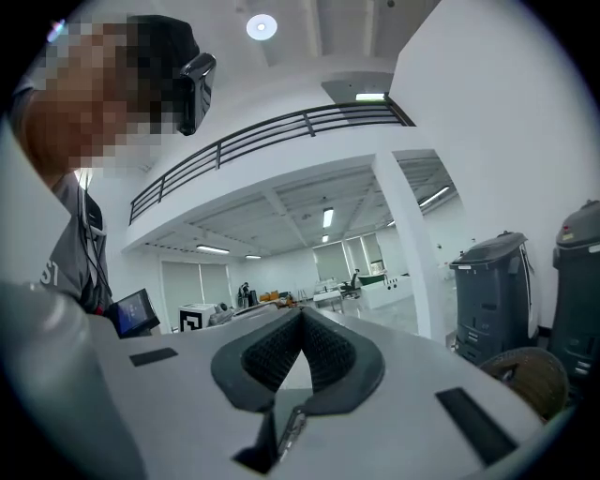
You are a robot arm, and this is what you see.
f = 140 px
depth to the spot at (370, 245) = 652.5 cm
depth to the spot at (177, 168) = 213.4 cm
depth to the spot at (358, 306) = 427.6 cm
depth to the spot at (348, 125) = 172.2 cm
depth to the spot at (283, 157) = 154.4 cm
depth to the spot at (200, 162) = 204.1 cm
